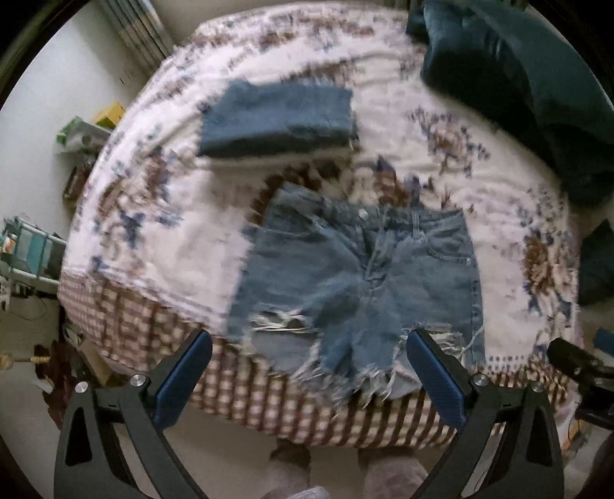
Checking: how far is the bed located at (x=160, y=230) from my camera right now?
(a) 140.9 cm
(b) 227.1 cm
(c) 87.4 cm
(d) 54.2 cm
d
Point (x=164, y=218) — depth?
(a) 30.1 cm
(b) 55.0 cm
b
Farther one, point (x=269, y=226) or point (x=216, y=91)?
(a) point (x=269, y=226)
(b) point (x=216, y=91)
b
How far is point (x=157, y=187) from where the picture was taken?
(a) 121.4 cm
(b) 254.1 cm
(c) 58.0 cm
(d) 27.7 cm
c
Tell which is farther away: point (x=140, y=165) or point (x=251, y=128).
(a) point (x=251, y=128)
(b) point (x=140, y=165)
b
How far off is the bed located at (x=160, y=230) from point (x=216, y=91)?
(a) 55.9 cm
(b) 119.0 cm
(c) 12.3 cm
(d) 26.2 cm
a
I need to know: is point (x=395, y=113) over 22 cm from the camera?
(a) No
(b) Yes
b
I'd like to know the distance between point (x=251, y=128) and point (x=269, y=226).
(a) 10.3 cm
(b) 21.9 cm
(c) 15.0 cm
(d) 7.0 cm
b
